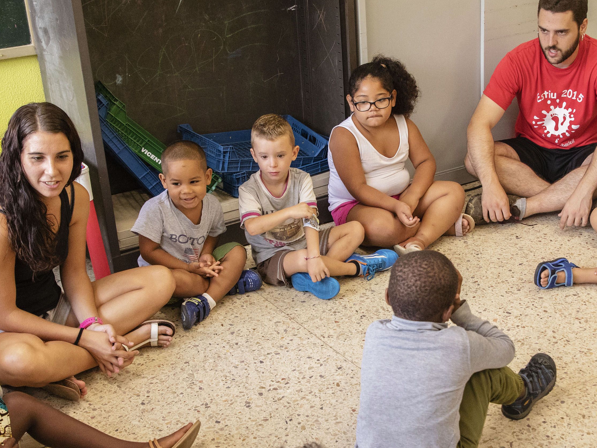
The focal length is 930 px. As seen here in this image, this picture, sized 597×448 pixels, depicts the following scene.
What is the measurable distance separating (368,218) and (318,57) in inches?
36.5

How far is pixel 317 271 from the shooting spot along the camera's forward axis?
319 cm

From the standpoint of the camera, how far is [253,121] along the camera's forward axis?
420cm

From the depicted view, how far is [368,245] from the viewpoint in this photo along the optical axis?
350 centimetres

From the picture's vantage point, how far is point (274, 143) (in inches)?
124

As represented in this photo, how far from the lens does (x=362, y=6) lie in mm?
3632

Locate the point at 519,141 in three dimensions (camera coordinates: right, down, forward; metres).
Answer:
(0.93, -0.34, 3.86)

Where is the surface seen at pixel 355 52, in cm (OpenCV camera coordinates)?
(23, -66, 366)

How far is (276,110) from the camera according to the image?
426 centimetres

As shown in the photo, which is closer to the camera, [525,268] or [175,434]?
[175,434]

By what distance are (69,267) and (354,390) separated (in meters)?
0.92

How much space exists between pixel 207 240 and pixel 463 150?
138 centimetres

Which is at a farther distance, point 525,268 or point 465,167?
point 465,167

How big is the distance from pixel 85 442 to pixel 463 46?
2.39 metres

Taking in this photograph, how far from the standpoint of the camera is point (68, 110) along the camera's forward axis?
344 centimetres

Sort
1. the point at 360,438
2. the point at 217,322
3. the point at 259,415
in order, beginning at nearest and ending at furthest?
the point at 360,438 → the point at 259,415 → the point at 217,322

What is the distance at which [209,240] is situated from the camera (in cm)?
330

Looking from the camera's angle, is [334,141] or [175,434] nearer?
[175,434]

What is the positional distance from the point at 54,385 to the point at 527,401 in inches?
53.7

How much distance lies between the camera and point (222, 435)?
2.49m

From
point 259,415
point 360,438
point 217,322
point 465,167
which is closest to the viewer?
point 360,438

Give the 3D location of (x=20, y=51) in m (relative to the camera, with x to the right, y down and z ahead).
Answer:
(-1.02, -0.64, 3.62)

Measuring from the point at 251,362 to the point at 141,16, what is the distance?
5.52 ft
